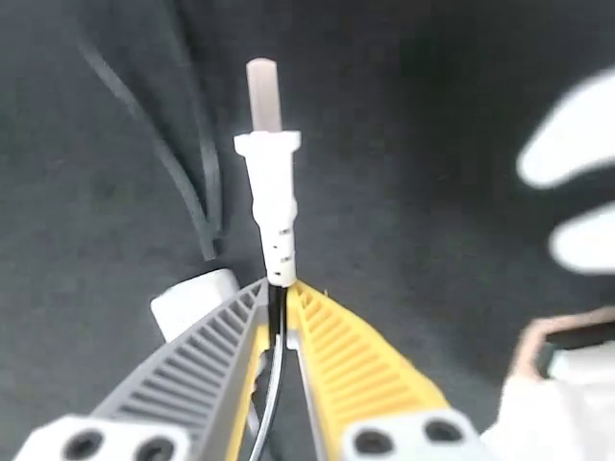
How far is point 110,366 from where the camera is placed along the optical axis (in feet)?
0.797

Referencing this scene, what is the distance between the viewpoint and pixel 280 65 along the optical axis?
0.175 metres

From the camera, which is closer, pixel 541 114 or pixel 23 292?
pixel 541 114

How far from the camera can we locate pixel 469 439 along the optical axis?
73 millimetres

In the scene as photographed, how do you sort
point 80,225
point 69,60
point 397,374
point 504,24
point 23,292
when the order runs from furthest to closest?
point 23,292
point 80,225
point 69,60
point 504,24
point 397,374

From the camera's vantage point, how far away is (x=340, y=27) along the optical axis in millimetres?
164

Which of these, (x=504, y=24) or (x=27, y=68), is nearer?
(x=504, y=24)

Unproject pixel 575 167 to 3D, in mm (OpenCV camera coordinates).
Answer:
(94, -20, 150)

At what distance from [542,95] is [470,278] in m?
0.069

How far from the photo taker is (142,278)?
22.1cm

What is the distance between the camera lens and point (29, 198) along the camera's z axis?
234 millimetres

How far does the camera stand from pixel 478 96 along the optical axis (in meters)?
0.154

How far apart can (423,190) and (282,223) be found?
7.4 centimetres

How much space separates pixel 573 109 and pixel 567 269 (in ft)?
0.182

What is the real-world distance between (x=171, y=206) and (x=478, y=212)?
5.26 inches

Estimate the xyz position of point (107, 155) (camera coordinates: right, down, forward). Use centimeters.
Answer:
(-9.2, -3.4, 21.1)

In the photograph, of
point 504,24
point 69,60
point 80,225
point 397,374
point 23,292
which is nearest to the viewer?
point 397,374

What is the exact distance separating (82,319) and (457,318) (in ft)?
0.639

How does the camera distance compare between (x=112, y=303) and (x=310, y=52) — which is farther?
(x=112, y=303)

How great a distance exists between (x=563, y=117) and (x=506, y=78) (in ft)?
0.075

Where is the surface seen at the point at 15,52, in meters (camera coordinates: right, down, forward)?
(-0.139, -0.086, 0.215)

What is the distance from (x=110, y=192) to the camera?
0.216 meters

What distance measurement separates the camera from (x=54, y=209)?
0.230 meters
